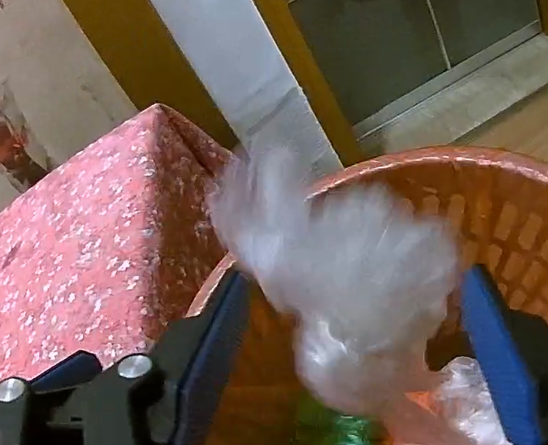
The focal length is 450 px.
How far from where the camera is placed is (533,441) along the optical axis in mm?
61

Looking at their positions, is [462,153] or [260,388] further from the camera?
[260,388]

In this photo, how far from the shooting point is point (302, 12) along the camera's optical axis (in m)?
1.241

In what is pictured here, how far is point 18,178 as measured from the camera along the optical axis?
699mm

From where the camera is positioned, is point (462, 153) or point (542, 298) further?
point (542, 298)

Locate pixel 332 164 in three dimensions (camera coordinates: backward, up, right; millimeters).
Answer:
(-1237, 161, 160)

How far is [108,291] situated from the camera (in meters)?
0.339

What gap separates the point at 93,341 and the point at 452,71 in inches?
59.86

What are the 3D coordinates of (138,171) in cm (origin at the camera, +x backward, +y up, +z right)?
(-44.9, 4.9, -14.0)

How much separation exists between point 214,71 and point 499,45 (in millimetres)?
1103

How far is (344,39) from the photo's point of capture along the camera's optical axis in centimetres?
132.2

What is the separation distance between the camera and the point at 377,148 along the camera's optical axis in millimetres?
1463

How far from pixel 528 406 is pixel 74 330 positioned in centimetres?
33.9

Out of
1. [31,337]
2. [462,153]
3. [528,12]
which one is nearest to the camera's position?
[462,153]

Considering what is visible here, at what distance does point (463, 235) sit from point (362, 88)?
1.231 metres

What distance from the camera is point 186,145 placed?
579mm

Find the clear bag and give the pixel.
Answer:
[352, 280]

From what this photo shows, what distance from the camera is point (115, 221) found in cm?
40.6
